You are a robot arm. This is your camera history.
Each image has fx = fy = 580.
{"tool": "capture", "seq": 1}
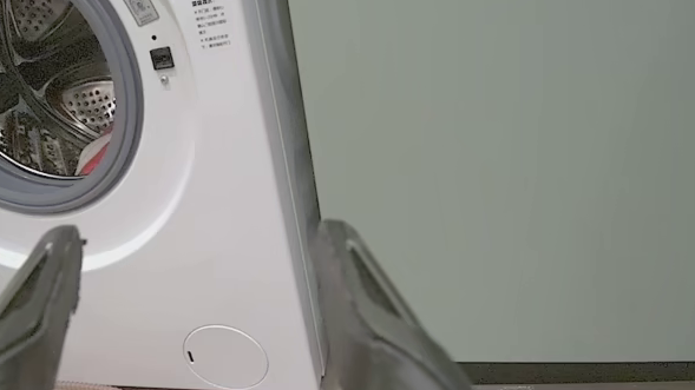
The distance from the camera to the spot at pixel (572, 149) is 598 mm.
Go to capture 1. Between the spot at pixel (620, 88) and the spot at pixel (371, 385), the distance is 548 mm.
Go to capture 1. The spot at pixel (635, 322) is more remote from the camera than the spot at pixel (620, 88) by 128 mm.
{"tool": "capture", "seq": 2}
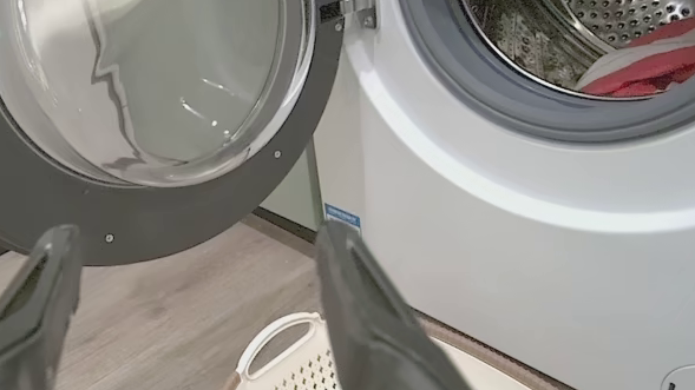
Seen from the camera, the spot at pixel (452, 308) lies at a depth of 788 mm.
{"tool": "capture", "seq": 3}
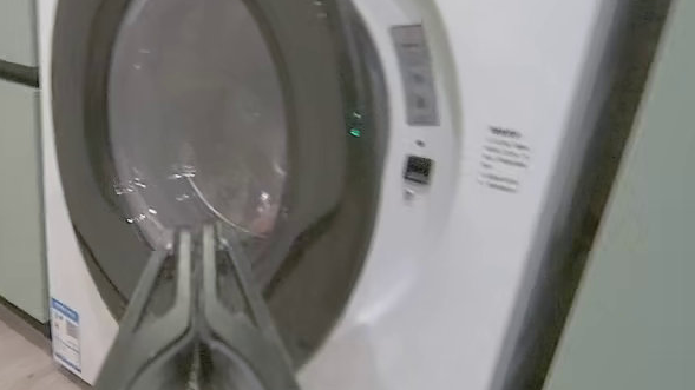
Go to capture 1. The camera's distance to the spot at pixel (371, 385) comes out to 86 mm.
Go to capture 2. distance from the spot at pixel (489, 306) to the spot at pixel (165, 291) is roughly 506 mm
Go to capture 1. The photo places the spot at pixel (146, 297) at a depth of 708 mm.
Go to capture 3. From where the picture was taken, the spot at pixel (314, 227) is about 534 mm away.
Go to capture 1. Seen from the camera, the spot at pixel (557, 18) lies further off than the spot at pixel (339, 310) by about 444 mm.
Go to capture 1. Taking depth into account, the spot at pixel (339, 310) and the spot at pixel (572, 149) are 547 mm apart.
